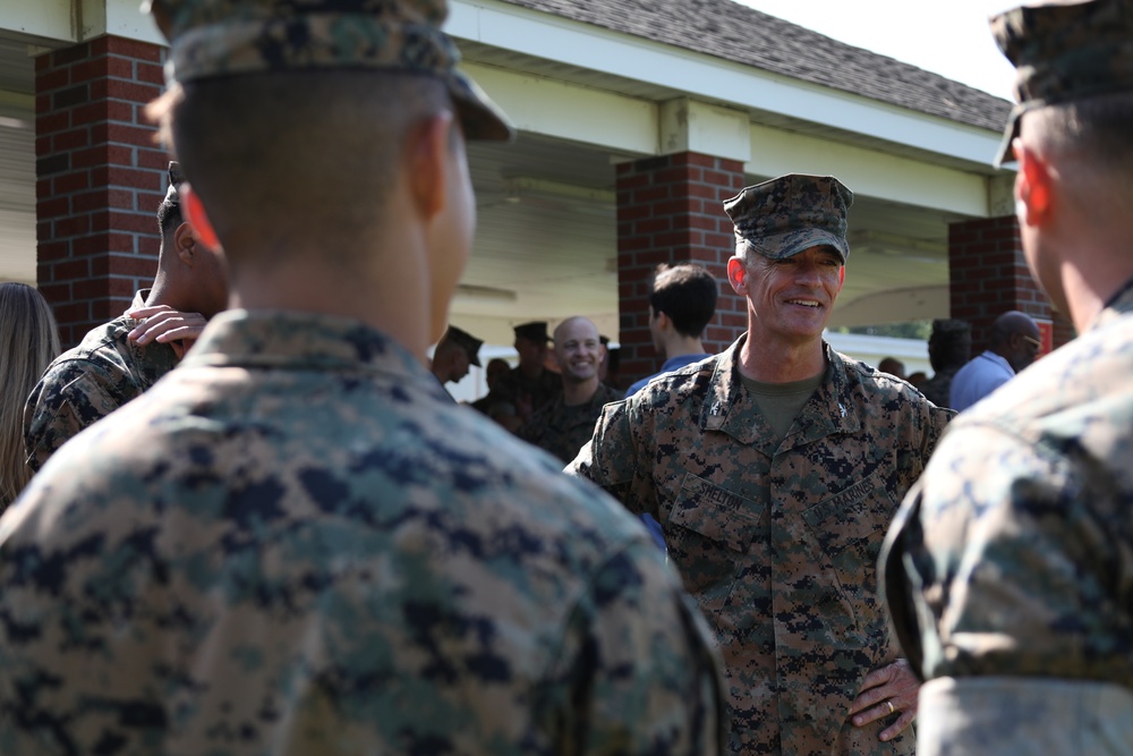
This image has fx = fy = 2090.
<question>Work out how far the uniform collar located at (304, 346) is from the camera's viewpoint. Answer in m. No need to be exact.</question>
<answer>1.4 m</answer>
